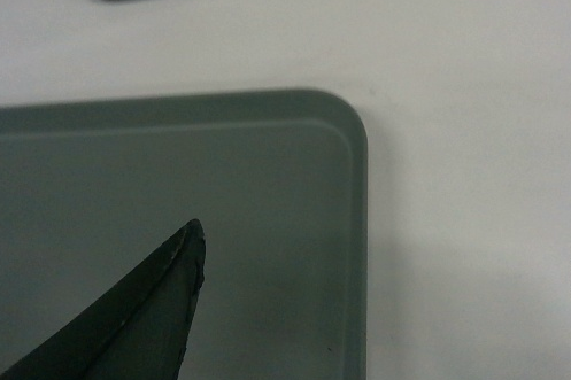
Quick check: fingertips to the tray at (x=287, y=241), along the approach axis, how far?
~2.7 in.
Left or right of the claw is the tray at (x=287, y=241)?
Left.
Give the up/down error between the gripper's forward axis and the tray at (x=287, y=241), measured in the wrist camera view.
Down: 2.8 in.
